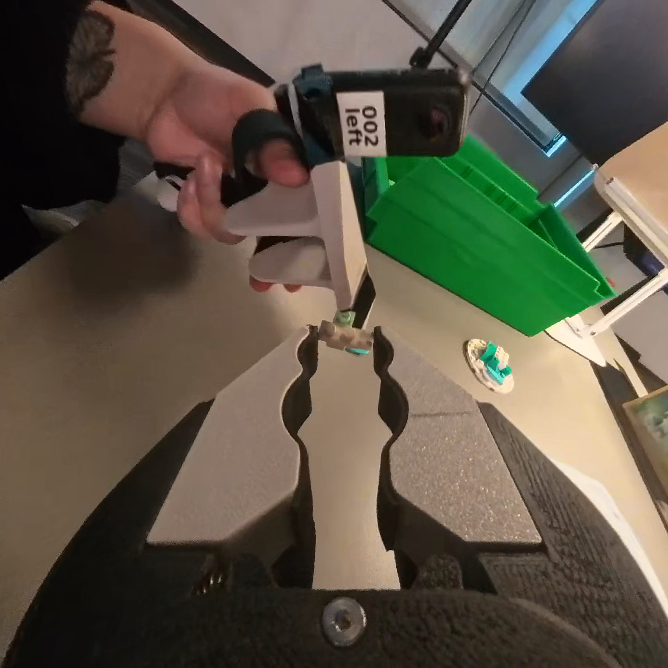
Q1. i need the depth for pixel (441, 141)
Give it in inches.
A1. About 9.5 in.

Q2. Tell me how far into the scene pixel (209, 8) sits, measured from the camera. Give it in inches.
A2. About 95.0 in.

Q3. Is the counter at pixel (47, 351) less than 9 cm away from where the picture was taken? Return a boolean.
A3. False

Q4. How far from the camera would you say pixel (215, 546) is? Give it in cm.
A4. About 6.1 cm.

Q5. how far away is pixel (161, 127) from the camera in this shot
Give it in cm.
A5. About 22.5 cm.

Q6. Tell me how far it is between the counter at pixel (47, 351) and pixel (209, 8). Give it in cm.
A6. About 301.2 cm.

